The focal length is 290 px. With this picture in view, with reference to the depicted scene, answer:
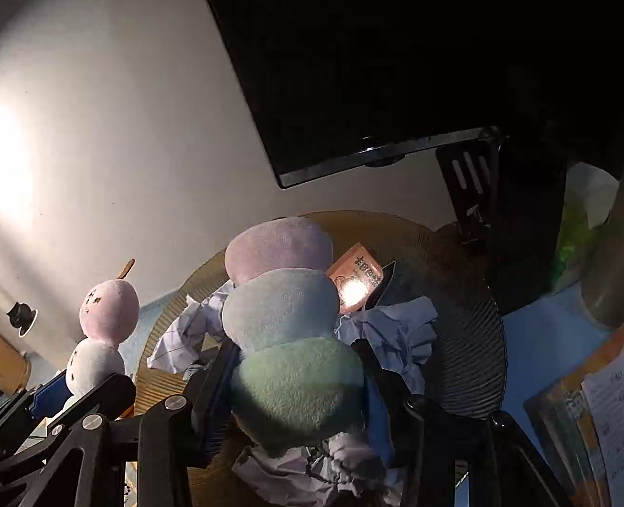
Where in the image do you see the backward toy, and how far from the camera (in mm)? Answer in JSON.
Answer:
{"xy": [289, 329], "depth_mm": 105}

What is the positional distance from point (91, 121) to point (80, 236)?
13.3cm

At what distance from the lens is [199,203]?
0.261 meters

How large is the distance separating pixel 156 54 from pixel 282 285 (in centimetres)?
21.4

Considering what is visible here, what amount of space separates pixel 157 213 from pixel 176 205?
0.023 meters

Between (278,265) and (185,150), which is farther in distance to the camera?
(185,150)

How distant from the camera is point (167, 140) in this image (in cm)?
21.7

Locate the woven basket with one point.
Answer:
(445, 362)

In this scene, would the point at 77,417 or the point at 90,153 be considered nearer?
the point at 77,417

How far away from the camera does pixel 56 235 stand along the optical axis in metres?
0.236

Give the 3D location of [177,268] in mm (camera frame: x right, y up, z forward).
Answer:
(-149, -15, 300)

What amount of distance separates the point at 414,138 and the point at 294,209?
161 millimetres

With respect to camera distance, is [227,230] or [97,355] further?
[227,230]

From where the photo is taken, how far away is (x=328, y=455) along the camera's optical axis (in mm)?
131

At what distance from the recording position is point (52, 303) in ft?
0.937

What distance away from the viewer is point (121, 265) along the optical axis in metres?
0.280

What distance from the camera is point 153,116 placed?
201 mm

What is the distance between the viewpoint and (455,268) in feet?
0.631

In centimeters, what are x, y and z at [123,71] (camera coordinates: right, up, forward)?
(-15.1, 15.5, 16.8)
